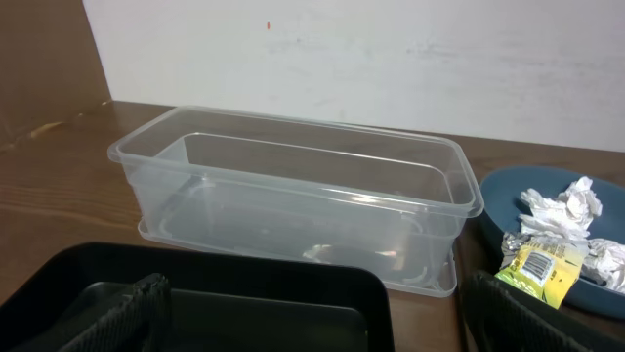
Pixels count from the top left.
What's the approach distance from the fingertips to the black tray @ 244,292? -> about 5.2 inches
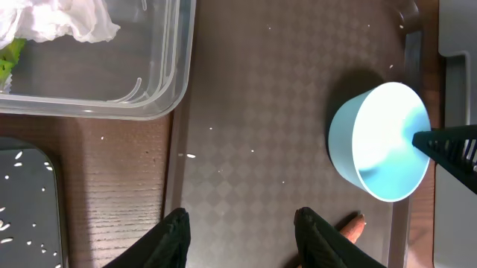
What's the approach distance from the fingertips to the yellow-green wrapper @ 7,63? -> about 2.9 inches
